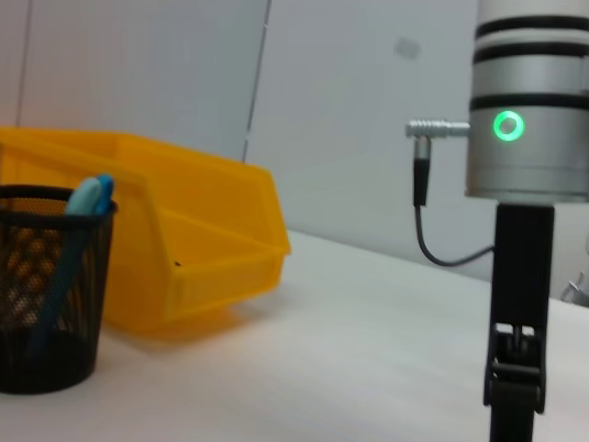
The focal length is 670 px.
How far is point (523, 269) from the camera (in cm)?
27.6
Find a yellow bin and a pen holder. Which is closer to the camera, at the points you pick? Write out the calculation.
Yellow bin: at (189, 241), depth ~ 59.6 cm
Pen holder: at (34, 296), depth ~ 37.3 cm
Depths: 37.3 < 59.6
Closer to the camera: pen holder
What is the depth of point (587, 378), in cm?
55.1
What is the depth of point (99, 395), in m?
0.39
